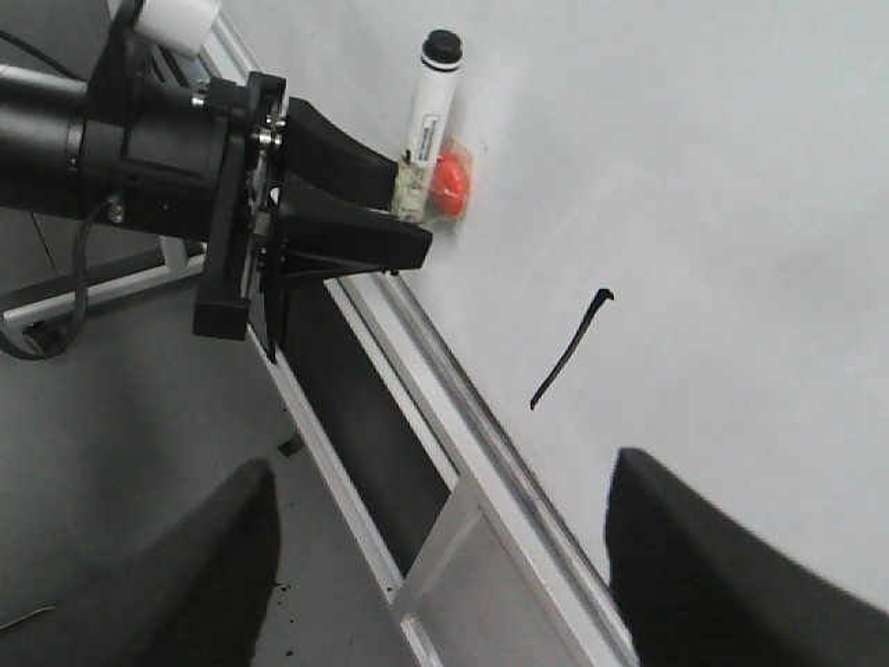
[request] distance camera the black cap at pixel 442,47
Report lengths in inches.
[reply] 9.6 inches
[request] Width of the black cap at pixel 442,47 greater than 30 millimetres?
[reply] no
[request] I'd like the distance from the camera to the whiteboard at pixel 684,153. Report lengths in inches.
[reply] 7.8 inches
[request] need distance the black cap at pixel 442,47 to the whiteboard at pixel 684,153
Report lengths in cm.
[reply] 9.8 centimetres
